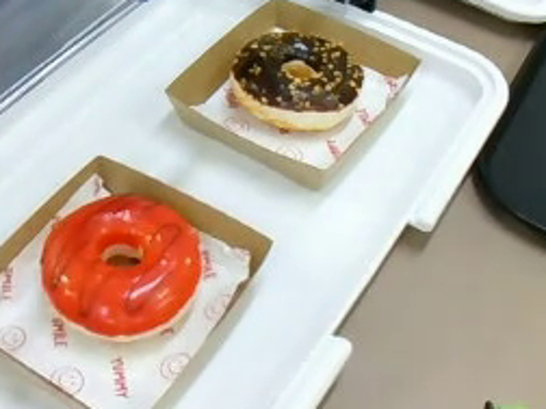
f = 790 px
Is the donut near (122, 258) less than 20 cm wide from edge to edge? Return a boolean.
true
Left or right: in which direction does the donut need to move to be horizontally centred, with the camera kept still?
right
